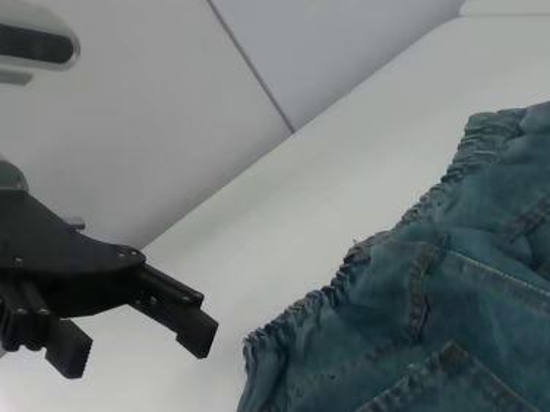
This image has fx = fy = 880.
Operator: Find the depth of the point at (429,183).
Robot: roughly 63.2 centimeters
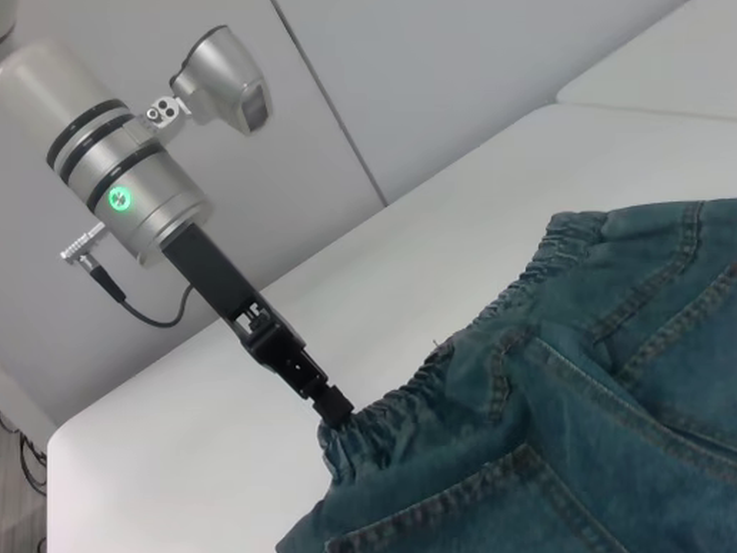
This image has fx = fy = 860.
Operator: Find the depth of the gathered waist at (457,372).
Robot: roughly 48.6 centimeters
